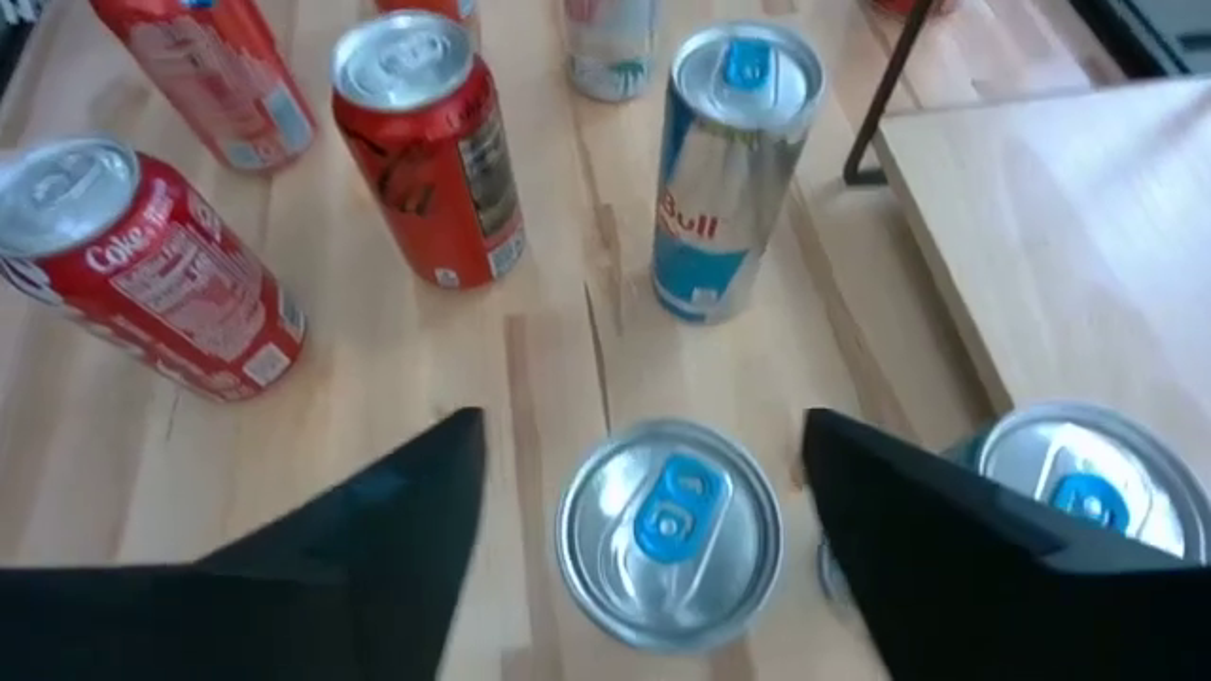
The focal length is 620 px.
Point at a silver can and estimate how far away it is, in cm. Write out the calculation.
Location: (670, 519)
Opposite edges: (613, 634), (730, 439)
Apparent size = sqrt((730 - 613)^2 + (634 - 439)^2) = 227 px
Real size: about 5.2 cm
Distance = focal length * real size / apparent size = 620 * 5.2 / 227 = 14.2 cm
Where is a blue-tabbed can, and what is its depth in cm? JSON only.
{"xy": [746, 78], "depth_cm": 20.4}
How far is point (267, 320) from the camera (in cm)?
27.5
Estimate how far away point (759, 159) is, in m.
0.208
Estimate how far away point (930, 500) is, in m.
0.072
